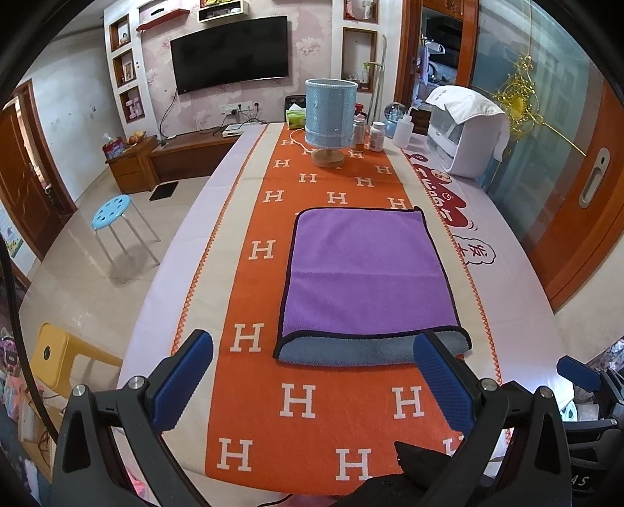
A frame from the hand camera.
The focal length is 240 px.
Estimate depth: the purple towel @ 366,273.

approx. 15.9 inches

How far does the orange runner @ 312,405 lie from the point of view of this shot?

approx. 10.7 inches

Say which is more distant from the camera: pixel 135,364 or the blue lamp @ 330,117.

the blue lamp @ 330,117

